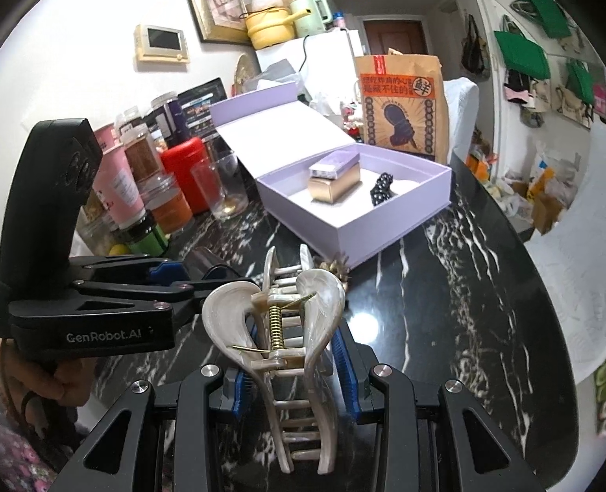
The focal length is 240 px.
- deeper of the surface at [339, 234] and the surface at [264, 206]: the surface at [264, 206]
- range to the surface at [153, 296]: 9 cm
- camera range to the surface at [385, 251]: 27 cm
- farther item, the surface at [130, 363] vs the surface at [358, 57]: the surface at [358, 57]
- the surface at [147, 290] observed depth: 9 cm
